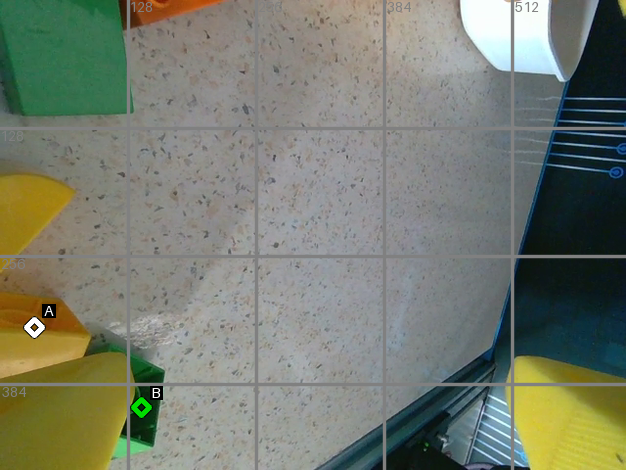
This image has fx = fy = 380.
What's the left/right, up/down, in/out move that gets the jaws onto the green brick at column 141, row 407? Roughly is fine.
Left by 7 centimeters, down by 6 centimeters, forward by 3 centimeters

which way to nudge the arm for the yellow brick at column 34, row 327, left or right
Left

